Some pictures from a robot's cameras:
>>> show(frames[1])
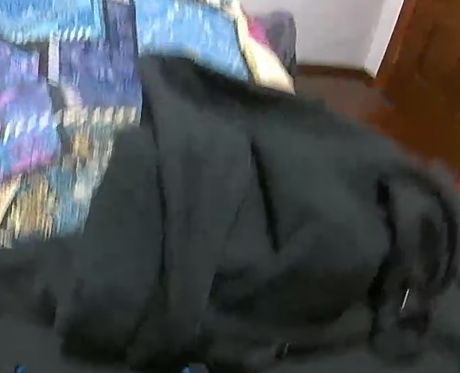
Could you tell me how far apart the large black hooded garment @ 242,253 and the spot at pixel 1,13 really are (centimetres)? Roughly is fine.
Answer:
Roughly 52 cm in a straight line.
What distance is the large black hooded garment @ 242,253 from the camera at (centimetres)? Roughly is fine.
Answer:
I'd estimate 18 cm.
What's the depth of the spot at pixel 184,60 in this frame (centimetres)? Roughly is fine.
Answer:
27 cm or so.
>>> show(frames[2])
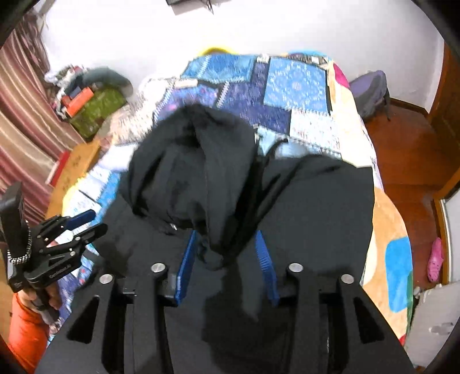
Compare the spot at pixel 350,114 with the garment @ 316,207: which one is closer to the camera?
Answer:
The garment @ 316,207 sits closer.
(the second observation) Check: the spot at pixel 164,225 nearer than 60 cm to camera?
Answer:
Yes
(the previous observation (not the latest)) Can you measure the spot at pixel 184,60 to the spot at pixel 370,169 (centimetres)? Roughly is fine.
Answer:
Looks like 14 cm.
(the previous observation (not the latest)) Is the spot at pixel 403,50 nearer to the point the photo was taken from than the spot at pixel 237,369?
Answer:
No
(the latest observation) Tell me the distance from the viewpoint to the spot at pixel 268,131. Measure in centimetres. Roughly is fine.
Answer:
35 cm.
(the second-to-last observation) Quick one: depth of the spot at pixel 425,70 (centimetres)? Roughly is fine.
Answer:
Depth: 196 cm.
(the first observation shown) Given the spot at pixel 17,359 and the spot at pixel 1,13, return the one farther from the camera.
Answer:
The spot at pixel 1,13 is farther.
